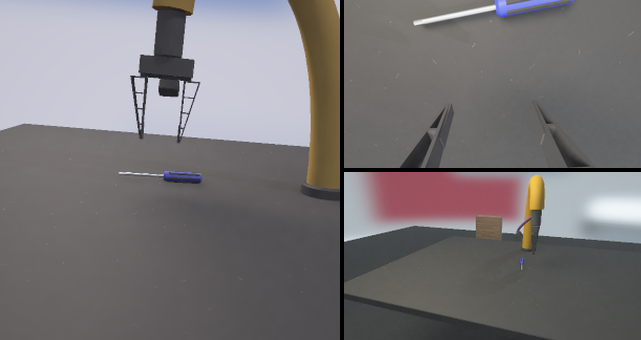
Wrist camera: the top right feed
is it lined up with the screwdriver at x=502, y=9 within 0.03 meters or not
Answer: nope
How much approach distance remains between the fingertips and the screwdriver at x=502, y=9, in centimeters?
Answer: roughly 6.3 centimeters
